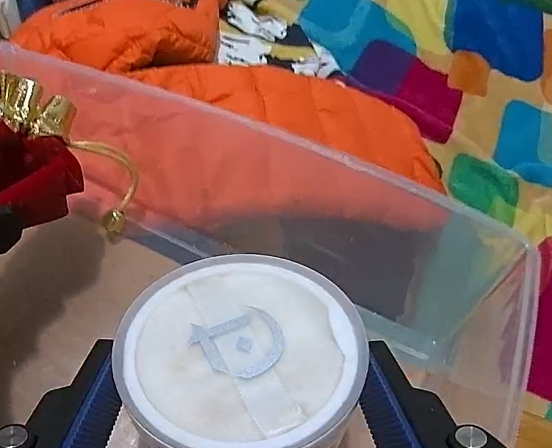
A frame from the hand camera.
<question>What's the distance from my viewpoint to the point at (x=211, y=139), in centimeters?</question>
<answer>16.4 centimeters</answer>
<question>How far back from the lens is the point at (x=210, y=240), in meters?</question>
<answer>0.203 meters</answer>
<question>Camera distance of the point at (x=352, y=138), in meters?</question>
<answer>0.300 meters</answer>
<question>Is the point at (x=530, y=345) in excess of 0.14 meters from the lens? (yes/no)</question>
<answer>No</answer>
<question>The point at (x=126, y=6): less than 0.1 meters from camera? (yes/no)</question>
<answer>No</answer>
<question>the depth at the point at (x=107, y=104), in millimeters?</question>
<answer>174 millimeters</answer>
